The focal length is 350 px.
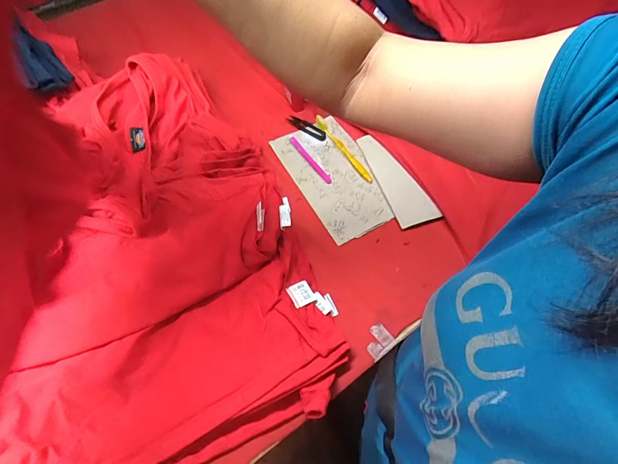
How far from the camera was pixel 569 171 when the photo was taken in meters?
0.20

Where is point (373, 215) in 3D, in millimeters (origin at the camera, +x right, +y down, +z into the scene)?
(106, -28, 575)

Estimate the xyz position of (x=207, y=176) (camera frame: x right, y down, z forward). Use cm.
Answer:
(-15.5, -8.6, 53.0)

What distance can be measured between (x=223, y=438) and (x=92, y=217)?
0.35 meters

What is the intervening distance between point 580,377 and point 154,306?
0.46m

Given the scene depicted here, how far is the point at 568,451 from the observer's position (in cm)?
16.1

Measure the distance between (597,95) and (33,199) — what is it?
0.47 m

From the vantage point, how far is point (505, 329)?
21.9 cm

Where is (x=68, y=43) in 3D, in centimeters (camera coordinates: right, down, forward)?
(-46.9, -36.7, 67.6)

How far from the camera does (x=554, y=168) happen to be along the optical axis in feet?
0.70

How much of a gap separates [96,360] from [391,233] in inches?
17.71

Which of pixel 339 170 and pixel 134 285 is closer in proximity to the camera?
pixel 134 285

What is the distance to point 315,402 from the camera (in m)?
0.41

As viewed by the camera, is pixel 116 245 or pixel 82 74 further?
pixel 82 74

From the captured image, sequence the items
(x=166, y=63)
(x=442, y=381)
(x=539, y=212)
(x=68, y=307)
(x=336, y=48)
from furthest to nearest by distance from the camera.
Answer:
(x=166, y=63) > (x=68, y=307) > (x=336, y=48) > (x=442, y=381) > (x=539, y=212)

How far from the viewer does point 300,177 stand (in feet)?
2.04

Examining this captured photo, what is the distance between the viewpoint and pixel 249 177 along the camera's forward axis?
0.54m

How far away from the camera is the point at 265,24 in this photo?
0.27 metres

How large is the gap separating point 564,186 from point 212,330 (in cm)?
41.2

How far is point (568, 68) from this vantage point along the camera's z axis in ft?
0.64

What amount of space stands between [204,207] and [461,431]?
1.348ft

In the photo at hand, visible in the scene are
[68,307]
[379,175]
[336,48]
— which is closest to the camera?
[336,48]

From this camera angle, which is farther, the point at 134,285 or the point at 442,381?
the point at 134,285
